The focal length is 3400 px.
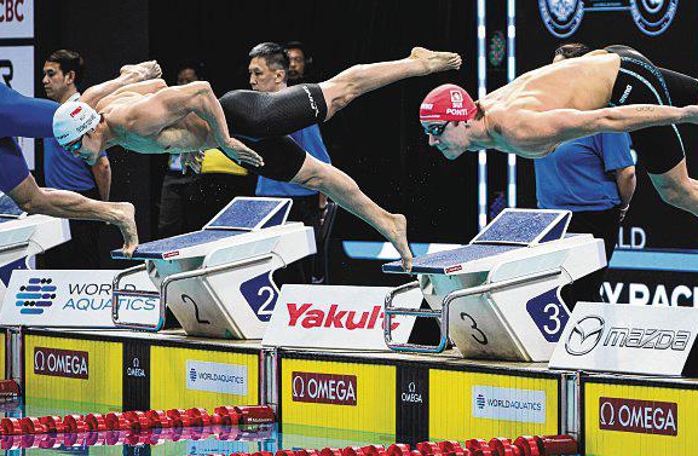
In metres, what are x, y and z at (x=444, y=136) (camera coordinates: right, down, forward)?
(0.48, -0.46, 16.94)

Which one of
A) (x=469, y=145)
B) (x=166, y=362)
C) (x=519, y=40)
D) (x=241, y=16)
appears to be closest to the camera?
(x=469, y=145)

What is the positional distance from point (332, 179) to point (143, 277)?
12.6 ft

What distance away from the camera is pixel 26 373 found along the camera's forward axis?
2283 centimetres

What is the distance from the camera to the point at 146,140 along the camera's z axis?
18.4 metres

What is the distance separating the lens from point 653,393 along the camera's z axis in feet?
54.7

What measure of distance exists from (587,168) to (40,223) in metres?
6.08

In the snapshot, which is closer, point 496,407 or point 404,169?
point 496,407

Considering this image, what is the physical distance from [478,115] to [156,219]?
13641mm

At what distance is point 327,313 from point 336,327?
157 mm

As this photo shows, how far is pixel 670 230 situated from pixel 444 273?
19.4 ft

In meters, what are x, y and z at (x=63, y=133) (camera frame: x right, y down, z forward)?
(-1.50, -0.50, 17.93)

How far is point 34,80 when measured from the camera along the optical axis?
28.4 m

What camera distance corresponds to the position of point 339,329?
65.5 feet

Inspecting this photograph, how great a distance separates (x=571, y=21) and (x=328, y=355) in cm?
576

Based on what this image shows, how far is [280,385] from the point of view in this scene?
20.1 metres

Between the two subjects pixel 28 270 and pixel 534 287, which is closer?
pixel 534 287

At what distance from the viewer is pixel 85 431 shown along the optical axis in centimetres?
1932

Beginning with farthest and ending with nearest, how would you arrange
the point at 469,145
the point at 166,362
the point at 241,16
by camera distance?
the point at 241,16
the point at 166,362
the point at 469,145

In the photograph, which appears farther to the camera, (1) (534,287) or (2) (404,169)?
(2) (404,169)

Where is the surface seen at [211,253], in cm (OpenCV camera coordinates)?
(-86, 16, 2111)

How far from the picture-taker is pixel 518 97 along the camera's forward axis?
55.0 ft

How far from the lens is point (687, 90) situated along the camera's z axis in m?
17.7
